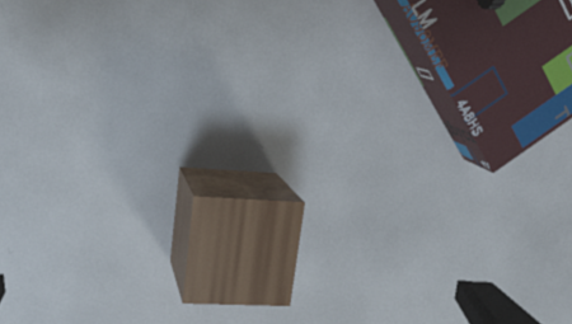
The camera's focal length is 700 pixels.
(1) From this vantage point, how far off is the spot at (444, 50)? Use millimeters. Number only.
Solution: 229
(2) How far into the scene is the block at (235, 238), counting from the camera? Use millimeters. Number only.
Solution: 212
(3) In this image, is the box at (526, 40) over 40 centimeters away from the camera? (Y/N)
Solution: N
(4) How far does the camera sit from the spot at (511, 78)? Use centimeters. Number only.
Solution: 23.8
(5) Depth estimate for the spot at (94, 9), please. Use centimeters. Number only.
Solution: 21.7
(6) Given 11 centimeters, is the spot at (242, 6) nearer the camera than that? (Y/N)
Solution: N
